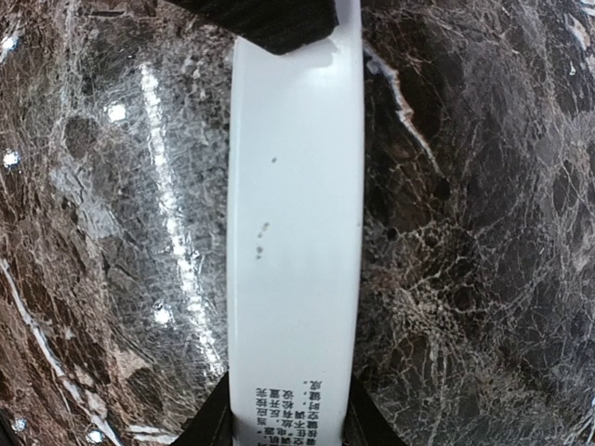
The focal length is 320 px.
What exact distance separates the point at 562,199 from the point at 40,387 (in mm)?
237

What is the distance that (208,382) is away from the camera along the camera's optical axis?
9.9cm

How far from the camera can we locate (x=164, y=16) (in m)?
0.088

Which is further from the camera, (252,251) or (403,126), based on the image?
(403,126)

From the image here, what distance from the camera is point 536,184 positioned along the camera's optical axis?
0.278ft

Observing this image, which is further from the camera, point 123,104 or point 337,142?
point 123,104

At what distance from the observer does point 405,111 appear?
0.284 feet

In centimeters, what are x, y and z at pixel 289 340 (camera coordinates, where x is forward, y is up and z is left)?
(6.5, -2.5, 0.0)

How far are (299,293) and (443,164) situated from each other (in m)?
0.059

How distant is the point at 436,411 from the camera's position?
0.310ft

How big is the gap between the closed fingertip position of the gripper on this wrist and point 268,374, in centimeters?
3.3

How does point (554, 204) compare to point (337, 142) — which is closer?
point (337, 142)

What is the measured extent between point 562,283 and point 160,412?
0.161m

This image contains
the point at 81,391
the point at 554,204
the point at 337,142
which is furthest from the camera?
the point at 81,391

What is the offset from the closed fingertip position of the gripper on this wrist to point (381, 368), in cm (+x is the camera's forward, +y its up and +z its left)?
(0.1, 0.4, -3.0)

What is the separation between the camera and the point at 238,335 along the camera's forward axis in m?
0.066

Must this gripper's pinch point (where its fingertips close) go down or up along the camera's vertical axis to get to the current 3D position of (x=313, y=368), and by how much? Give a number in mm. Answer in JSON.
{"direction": "up", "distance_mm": 20}

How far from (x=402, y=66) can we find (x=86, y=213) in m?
0.115

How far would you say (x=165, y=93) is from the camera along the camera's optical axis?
0.091 meters

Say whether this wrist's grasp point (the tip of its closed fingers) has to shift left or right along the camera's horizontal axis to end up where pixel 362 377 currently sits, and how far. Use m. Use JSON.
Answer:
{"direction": "right", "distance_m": 0.024}

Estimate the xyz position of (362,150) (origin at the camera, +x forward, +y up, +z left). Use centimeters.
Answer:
(6.2, 1.5, -1.5)

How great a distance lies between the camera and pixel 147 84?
0.299 feet

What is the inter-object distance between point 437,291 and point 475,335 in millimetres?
24

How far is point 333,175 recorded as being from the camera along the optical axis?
6.2 centimetres

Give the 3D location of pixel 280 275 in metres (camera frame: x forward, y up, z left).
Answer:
(0.064, -0.011, 0.002)

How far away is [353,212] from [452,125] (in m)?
0.052

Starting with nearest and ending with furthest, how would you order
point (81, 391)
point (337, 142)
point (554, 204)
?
1. point (337, 142)
2. point (554, 204)
3. point (81, 391)
